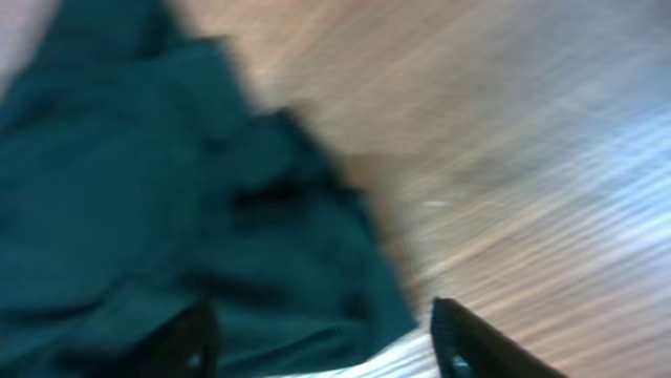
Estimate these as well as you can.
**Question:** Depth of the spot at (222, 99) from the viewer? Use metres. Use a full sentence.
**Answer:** Looking through the camera, the spot at (222, 99) is about 0.164 m away.

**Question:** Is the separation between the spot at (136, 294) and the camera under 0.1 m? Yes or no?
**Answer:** No.

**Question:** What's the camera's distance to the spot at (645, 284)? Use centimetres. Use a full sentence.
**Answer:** Relative to the camera, the spot at (645, 284) sits at a depth of 14.8 cm.

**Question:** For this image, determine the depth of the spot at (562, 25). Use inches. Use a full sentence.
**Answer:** From the lens, the spot at (562, 25) is about 5.1 in away.

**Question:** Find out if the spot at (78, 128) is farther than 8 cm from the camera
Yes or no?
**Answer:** Yes.

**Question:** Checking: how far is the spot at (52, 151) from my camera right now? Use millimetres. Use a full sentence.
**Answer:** The estimated depth of the spot at (52, 151) from the camera is 190 mm.

